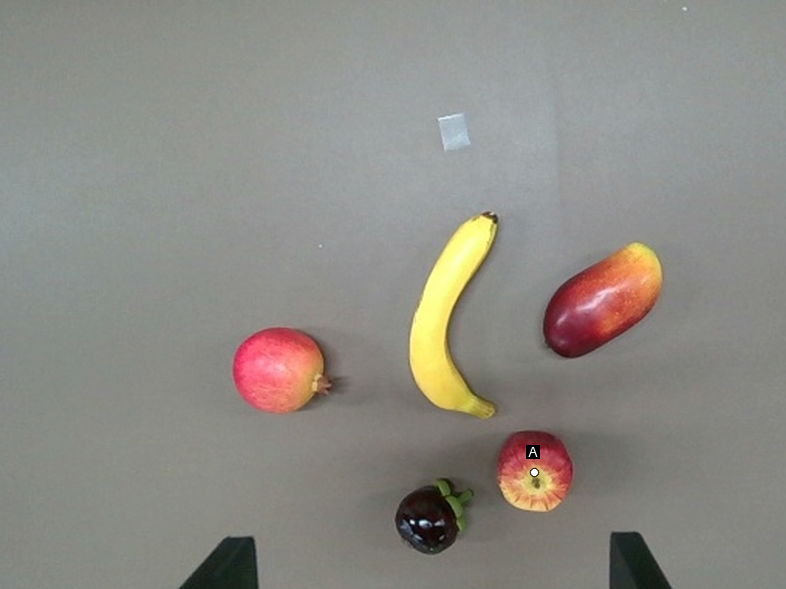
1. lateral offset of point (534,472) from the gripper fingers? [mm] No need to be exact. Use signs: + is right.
61
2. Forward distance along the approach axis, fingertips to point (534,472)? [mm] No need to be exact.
345
